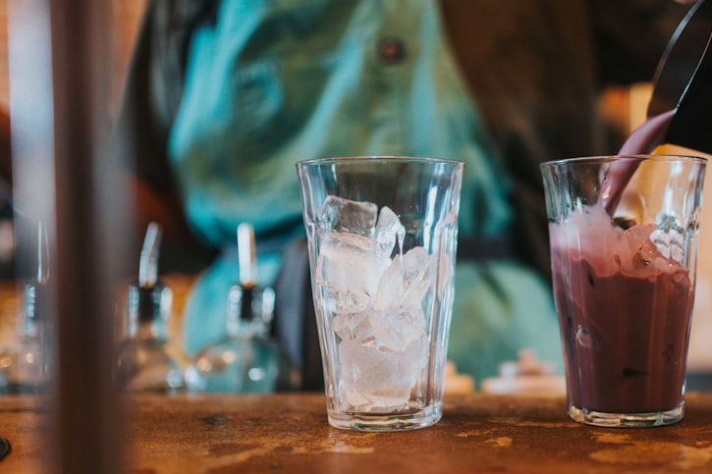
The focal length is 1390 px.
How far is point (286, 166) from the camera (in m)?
1.209
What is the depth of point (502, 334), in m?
1.197
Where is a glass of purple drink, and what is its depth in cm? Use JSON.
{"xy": [625, 283], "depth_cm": 68.1}
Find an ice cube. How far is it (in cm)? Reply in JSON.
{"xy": [377, 377], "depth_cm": 68.0}
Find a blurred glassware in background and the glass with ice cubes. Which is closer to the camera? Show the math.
Blurred glassware in background: pixel (244, 339), depth ≈ 95.7 cm
Glass with ice cubes: pixel (383, 285), depth ≈ 67.7 cm
Depths: 67.7 < 95.7
Closer: glass with ice cubes
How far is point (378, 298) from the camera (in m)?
0.676
